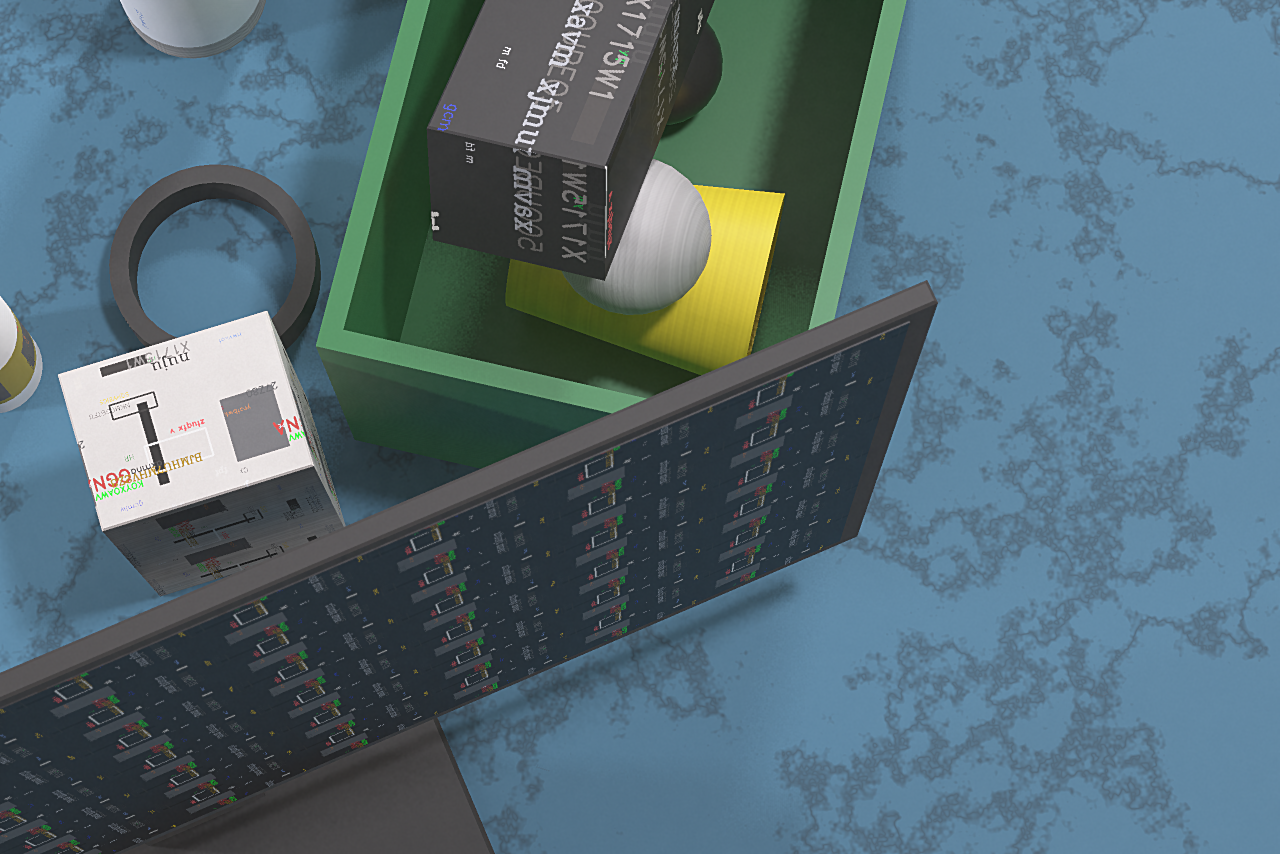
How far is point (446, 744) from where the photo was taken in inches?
53.86

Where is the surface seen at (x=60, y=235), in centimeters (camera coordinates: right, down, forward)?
(-26.7, -8.8, 143.0)

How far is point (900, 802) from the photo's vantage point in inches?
53.97

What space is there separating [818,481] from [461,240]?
0.654ft

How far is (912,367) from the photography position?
3.357ft

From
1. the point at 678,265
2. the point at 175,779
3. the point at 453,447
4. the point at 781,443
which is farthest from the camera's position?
the point at 453,447

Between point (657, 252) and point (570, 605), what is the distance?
17.7cm

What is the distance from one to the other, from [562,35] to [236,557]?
0.289m

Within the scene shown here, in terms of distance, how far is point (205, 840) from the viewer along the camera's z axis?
1.358 m

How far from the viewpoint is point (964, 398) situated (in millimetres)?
1412

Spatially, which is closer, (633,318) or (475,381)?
(475,381)

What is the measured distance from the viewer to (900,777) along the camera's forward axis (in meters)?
1.373

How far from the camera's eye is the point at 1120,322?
142.0cm

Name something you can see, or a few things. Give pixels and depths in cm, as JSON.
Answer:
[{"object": "box", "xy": [202, 453], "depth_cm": 124.9}]

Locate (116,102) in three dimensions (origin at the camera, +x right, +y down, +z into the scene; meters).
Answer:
(-0.244, -0.151, 1.445)

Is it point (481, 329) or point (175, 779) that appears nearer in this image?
point (175, 779)

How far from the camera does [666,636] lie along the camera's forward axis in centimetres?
138.8

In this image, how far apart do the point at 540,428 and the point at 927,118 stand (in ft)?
0.889
